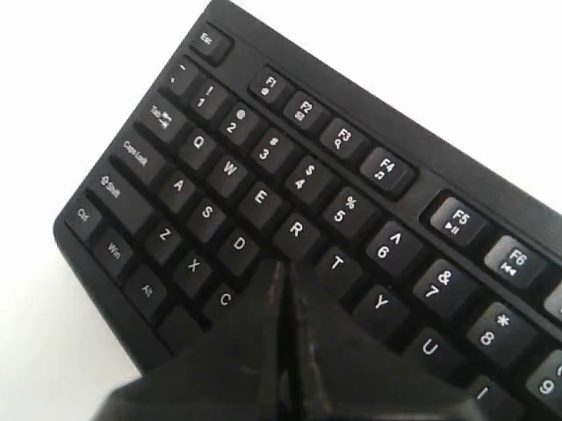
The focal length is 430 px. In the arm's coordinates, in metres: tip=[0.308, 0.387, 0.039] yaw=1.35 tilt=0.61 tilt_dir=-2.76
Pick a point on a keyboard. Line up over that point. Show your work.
Keyboard: at (252, 155)
Spot straight below the gripper: (317, 302)
Offset right in the image ≈ -0.028 m
Offset up in the image ≈ 0.054 m
Image right, in the arm's axes = (cos(yaw), sin(yaw)) = (cos(1.35), sin(1.35)) = (0.219, 0.976)
Image up, in the arm's axes = (-sin(yaw), cos(yaw)) = (-0.976, 0.219)
Move = offset right × image right + offset up × image up = -0.028 × (0.219, 0.976) + 0.054 × (-0.976, 0.219) = (-0.059, -0.016) m
Target = tip + move = (0.308, 0.387) + (-0.059, -0.016) = (0.249, 0.371) m
Length of the move = √((-0.059)² + (-0.016)²) = 0.061 m
Lined up before moving (within 0.02 m)? 0.061 ≥ 0.02, so no
